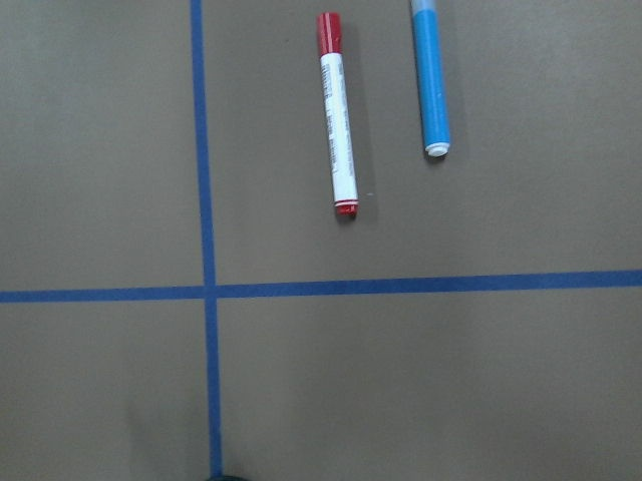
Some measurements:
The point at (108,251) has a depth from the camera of 0.373 m.
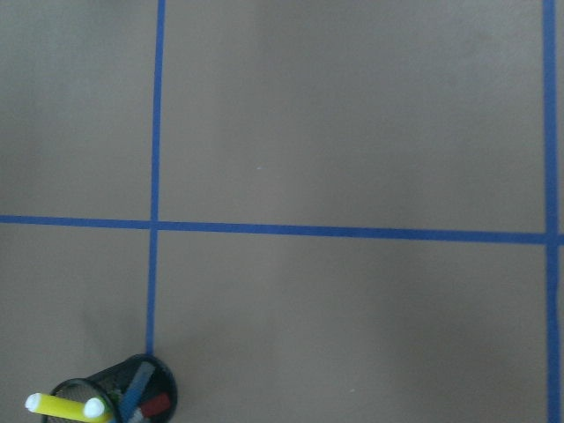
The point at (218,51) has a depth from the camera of 0.451 m.
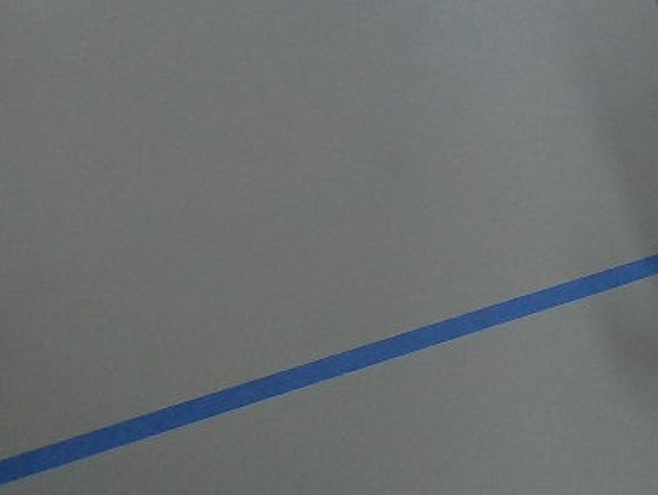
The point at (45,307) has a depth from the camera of 0.357 m.
